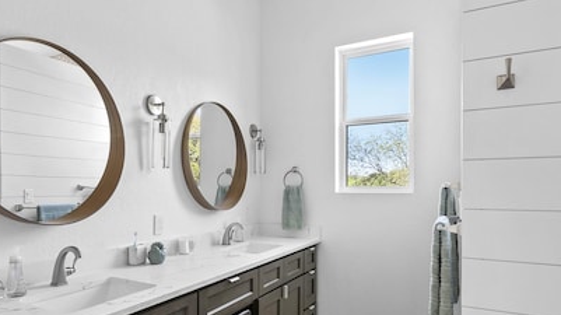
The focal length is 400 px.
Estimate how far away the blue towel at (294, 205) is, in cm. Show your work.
Edge pixels: (293, 185), (293, 230)
True size ≈ 37.1 cm
Apparent size = 230 - 185 = 45 px
Distance = focal length * true size / apparent size = 400 * 37.1 / 45 = 329.8 cm
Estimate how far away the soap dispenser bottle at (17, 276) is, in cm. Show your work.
Edge pixels: (15, 254), (15, 297)
True size ≈ 16.9 cm
Apparent size = 297 - 254 = 43 px
Distance = focal length * true size / apparent size = 400 * 16.9 / 43 = 157.2 cm
